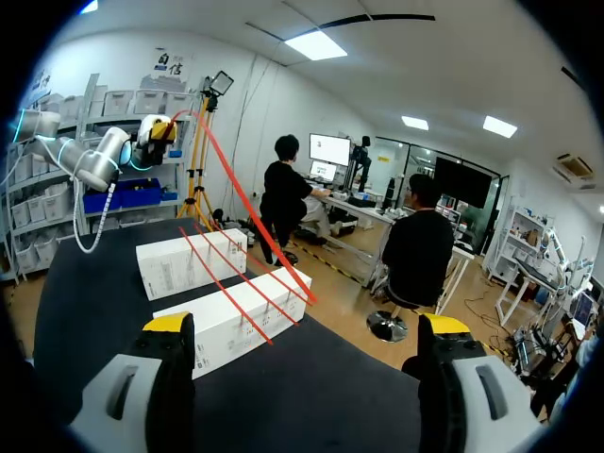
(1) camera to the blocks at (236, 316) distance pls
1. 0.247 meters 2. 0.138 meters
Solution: 1
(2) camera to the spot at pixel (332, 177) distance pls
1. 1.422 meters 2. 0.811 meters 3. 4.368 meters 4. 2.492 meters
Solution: 4
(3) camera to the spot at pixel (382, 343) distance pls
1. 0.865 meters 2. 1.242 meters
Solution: 2
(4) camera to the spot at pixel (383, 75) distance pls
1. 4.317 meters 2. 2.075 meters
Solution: 2
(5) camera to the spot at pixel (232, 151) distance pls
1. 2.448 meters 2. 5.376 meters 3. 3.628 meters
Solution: 1
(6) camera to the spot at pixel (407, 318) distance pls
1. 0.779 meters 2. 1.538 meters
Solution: 2
